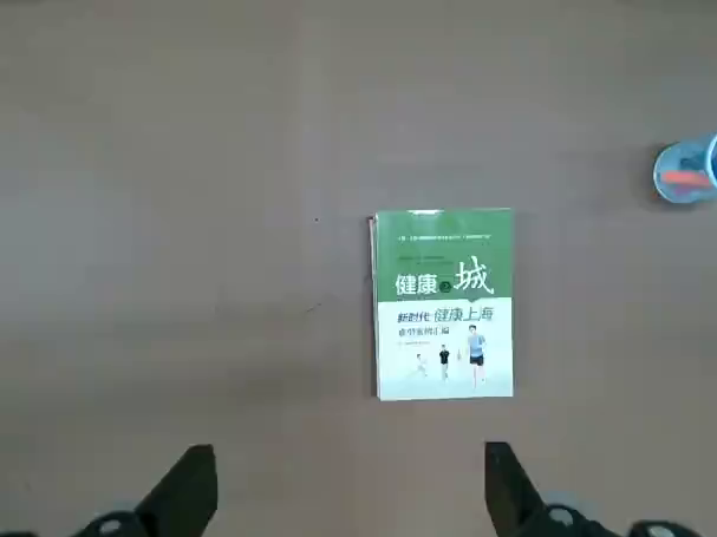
For a student exercise: find the displacement, in the gripper frame, from the fingertips to the book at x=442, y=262. Use inches. No need to be exact. Leave out the unit. Use signs: + is right and up and forward. (3, 1, 17)
